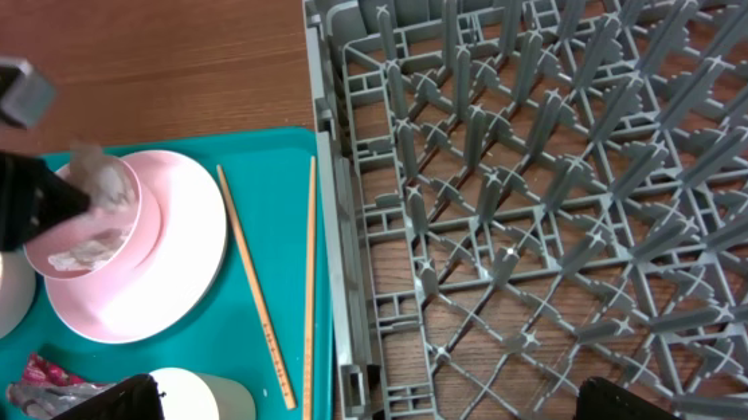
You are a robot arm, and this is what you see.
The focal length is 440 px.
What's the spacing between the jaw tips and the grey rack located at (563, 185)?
0.255 m.
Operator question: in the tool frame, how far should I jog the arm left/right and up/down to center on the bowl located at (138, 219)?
Left by 0.199 m; down by 0.069 m.
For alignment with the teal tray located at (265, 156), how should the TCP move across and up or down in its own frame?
Left by 0.102 m; down by 0.032 m.
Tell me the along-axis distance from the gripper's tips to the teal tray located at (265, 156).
0.351 m.
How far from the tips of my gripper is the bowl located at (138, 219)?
0.347 m.
